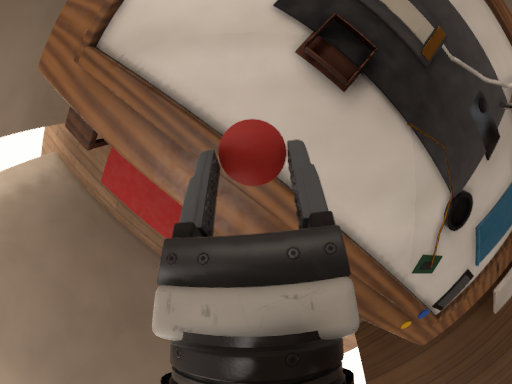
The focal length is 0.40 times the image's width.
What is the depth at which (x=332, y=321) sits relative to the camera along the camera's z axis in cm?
4.8

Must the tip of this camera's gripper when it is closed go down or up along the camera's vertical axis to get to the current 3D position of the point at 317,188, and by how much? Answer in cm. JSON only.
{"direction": "down", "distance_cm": 2.2}

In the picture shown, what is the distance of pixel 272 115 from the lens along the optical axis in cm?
30.0

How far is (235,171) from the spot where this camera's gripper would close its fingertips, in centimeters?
1.6

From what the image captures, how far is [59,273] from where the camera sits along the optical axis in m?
0.73

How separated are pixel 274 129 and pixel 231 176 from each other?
0.04 meters

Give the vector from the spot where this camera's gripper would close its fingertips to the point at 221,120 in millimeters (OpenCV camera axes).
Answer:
(-53, -91, 183)

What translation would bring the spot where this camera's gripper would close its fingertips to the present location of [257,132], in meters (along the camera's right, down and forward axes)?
(0.004, -0.013, -0.006)

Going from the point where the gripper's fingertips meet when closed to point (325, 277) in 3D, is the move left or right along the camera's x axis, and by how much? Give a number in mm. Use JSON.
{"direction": "right", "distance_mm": 25}

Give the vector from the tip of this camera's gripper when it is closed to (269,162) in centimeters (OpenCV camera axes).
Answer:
(1.1, 0.5, 0.1)

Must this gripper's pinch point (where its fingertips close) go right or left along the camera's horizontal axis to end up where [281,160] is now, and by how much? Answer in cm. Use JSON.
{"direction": "right", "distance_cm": 1.9}

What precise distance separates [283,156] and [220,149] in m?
0.04

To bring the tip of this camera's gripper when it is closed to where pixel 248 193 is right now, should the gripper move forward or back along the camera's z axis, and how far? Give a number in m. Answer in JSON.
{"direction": "forward", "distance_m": 0.196}

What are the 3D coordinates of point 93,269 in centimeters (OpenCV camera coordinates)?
(-104.0, 49.6, 94.2)

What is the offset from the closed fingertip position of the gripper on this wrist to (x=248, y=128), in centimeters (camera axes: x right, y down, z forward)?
(-0.2, -1.5, -0.6)

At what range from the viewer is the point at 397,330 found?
0.49m

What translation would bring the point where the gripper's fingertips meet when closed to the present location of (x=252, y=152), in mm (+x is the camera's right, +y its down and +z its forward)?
(0, -1, -1)

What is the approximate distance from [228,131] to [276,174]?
0.04m

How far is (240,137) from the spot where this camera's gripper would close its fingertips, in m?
0.01

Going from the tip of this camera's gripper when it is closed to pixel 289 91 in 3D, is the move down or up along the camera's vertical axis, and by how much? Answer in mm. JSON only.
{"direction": "up", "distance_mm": 131}
